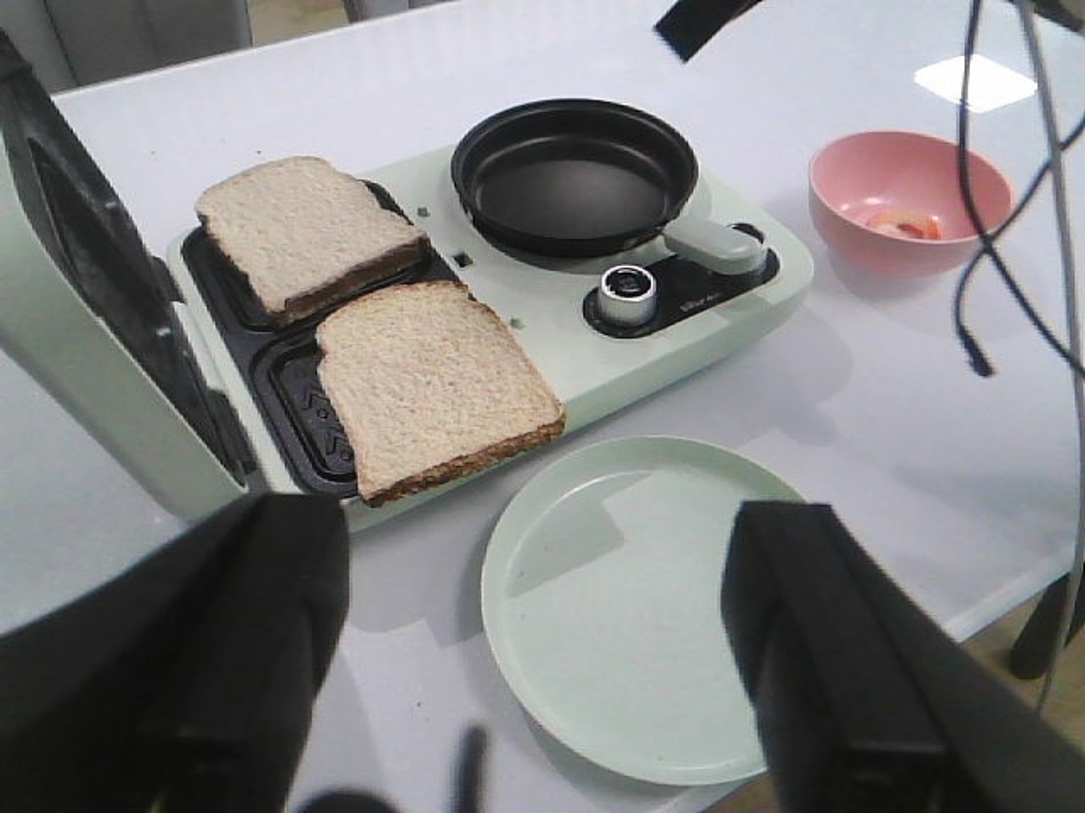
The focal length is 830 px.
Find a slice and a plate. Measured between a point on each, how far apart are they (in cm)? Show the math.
Slice: pixel (434, 390), depth ~ 43.2 cm
Plate: pixel (607, 549), depth ~ 44.1 cm
Offset across the image ~ 12.4 cm
Depth offset = 44.1 - 43.2 = 0.9 cm
Distance = sqrt(offset across the image**2 + depth offset**2) = sqrt(12.4**2 + 0.9**2) = 12.4 cm
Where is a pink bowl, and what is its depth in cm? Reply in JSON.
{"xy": [887, 207], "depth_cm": 62.7}
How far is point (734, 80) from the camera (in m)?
0.792
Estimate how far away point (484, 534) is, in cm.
45.7
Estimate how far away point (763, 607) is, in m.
0.097
